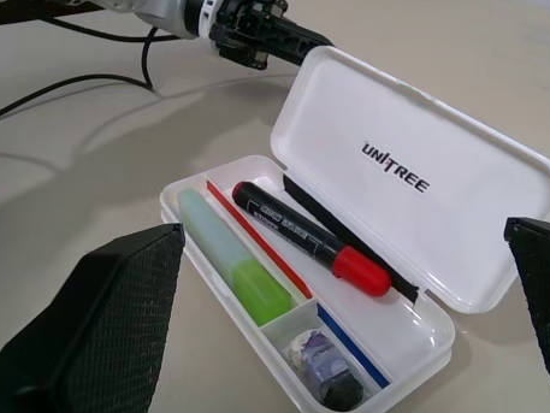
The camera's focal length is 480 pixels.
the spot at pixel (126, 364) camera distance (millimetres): 73
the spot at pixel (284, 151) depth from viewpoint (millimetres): 372
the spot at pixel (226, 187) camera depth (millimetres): 353
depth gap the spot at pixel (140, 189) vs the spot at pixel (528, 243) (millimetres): 280
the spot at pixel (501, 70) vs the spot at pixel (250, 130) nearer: spot at pixel (250, 130)
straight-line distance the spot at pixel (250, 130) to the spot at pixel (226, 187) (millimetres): 100
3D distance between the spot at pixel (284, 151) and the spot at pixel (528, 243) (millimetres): 290
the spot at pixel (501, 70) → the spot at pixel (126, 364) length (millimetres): 581
